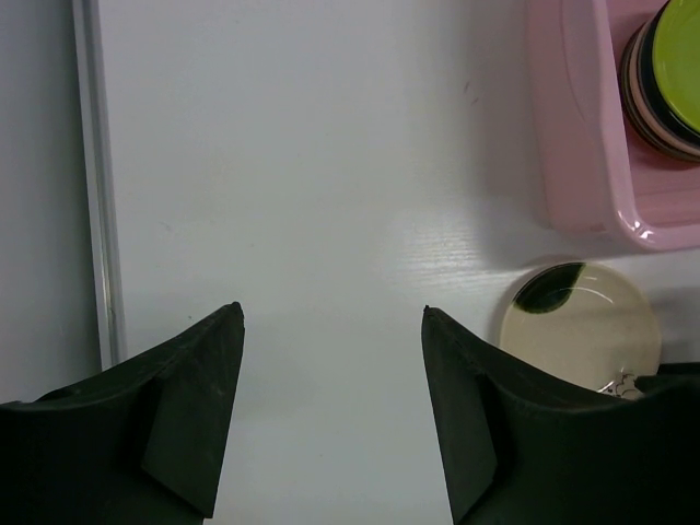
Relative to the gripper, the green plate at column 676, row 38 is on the right.
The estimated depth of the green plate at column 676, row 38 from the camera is 0.354 meters.
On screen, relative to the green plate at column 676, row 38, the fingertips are lower.
